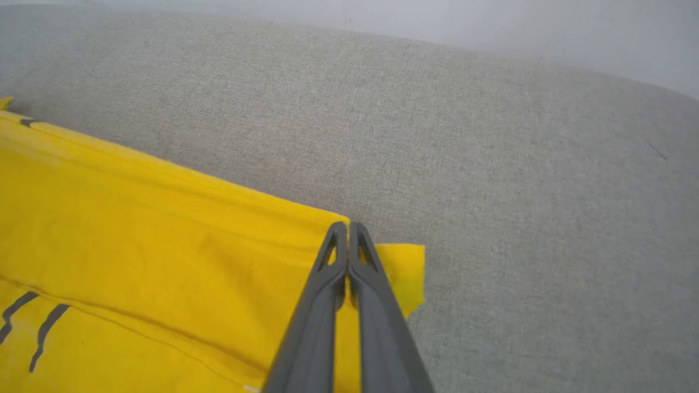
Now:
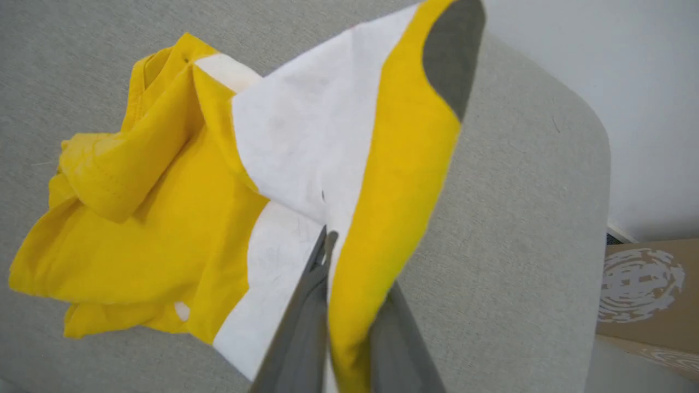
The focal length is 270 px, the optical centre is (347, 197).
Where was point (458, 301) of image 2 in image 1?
out of view
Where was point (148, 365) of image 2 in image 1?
out of view
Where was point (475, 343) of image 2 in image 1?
out of view
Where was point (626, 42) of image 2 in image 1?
out of view
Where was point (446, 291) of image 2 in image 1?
out of view
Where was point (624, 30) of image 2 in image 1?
out of view
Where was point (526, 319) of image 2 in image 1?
out of view
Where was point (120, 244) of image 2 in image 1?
out of view
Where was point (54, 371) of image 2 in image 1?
out of view
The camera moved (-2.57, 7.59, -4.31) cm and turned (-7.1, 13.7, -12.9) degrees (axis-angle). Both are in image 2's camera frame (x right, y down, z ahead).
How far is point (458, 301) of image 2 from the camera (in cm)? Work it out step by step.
In image 1: out of view, so can't triangulate
Depth ~ 21.4 cm
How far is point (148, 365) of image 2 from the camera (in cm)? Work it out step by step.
In image 1: out of view, so can't triangulate
Depth ~ 16.0 cm
